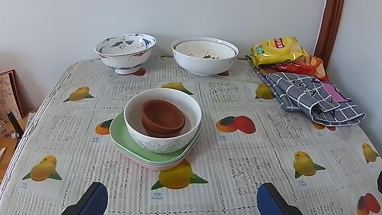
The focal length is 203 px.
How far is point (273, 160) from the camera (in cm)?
34.5
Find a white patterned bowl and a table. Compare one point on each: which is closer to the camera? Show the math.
White patterned bowl: pixel (155, 143), depth: about 28.1 cm
Table: pixel (251, 174), depth: about 32.1 cm
Comparison: 28.1 < 32.1
Answer: white patterned bowl
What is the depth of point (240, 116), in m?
0.43
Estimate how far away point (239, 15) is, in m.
0.60
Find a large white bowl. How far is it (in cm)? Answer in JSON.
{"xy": [204, 59], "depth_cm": 48.3}
